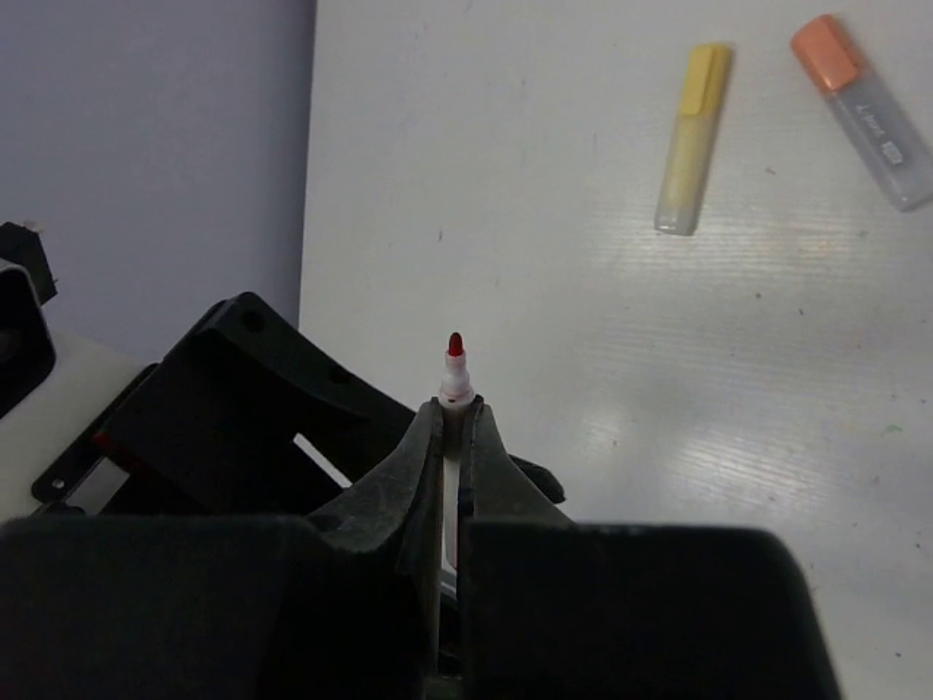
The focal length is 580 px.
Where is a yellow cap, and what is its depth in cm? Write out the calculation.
Position in the image: (707, 69)
Edges: (698, 115), (713, 43)
Apparent size = √((713 − 698)² + (115 − 43)²) = 74 px
Actual size ≈ 4.3 cm
Depth = focal length × actual size / apparent size = 580 × 4.3 / 74 = 33.7 cm
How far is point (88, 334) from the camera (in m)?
0.553
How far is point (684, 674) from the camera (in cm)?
3.0
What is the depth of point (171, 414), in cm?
16.5
